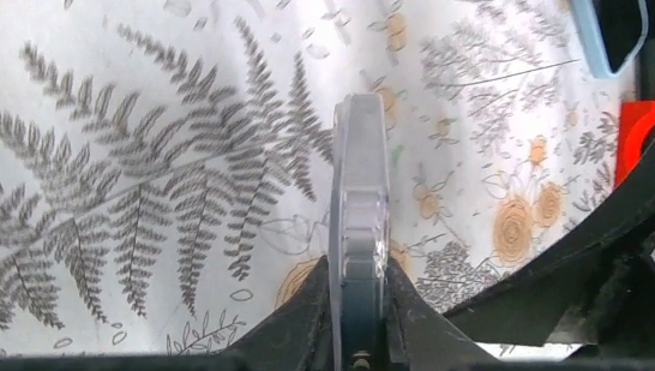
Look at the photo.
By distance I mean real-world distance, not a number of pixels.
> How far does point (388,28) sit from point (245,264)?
About 0.128 metres, straight-line.
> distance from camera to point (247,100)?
The camera is 0.205 metres from point (247,100).
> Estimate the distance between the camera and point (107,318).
0.178 metres, roughly.
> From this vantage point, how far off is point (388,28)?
Estimated at 0.245 metres.
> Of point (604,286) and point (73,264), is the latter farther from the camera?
nope
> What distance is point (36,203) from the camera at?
Somewhere near 0.166 metres.
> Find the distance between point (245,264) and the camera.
Approximately 0.206 metres.
